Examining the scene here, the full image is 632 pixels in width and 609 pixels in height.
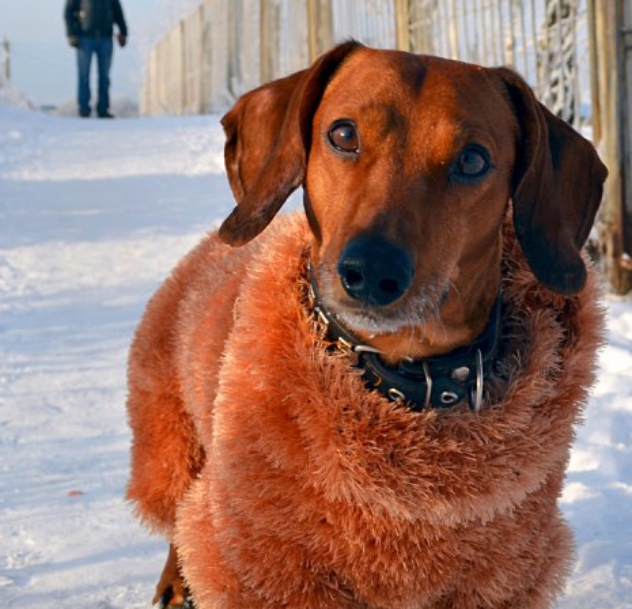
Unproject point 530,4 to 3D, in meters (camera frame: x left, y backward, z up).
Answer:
(-1.17, -5.65, 1.63)

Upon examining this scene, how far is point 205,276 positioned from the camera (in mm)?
2536

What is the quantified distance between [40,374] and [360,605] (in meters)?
2.75

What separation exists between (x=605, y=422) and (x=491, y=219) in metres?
1.72

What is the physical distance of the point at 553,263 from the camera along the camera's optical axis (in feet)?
6.37

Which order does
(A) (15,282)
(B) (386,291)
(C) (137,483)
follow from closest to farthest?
(B) (386,291), (C) (137,483), (A) (15,282)

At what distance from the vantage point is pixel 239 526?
73.8 inches

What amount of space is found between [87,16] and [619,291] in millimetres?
11561

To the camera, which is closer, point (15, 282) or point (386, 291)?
point (386, 291)

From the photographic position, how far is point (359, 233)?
5.64 feet

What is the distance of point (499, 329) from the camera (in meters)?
2.03

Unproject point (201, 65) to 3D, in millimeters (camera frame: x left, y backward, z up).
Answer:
(2994, -27628, 6251)

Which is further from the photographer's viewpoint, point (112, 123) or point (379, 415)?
point (112, 123)

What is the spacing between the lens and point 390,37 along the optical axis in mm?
8147

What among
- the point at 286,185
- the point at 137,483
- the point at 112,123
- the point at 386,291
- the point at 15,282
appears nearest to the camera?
the point at 386,291

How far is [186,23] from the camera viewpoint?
31.4 metres

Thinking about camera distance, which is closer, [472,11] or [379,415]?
[379,415]

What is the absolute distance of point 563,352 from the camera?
6.53 ft

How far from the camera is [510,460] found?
1847 mm

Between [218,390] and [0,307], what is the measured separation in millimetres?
3716

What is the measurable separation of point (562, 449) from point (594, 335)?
0.23 metres

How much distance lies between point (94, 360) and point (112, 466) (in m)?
1.30

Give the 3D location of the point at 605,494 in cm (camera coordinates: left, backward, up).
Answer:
(-79, -291, -52)
